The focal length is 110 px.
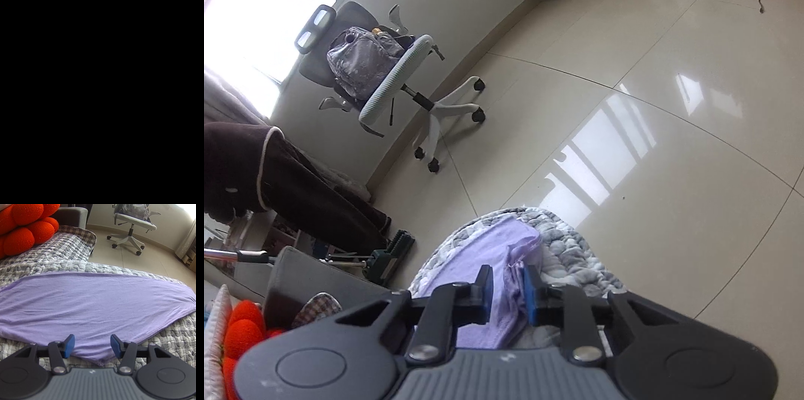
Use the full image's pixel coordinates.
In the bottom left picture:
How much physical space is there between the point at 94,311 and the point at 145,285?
0.160 metres

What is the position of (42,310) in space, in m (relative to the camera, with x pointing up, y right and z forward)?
(-0.014, -0.097, 0.180)

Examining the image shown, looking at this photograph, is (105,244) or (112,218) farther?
(112,218)

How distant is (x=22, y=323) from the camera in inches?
6.28

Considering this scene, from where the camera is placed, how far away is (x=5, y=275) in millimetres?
255

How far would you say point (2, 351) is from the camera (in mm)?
126

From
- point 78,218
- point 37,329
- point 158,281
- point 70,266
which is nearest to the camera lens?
point 37,329

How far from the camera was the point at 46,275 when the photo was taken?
0.757 feet

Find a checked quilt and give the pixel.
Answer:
(176, 342)

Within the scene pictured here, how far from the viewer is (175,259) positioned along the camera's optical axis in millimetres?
1629

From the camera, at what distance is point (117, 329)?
0.598 ft

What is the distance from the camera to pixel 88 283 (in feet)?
0.778

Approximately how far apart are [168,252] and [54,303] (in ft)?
7.749

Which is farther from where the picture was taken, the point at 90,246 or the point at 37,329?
the point at 90,246

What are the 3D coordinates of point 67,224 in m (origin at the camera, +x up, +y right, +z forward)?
(0.429, -0.161, 0.496)

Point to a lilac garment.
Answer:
[87,300]

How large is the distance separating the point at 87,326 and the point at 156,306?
0.528 feet

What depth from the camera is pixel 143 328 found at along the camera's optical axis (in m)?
0.191

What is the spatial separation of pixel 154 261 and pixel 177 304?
1289mm
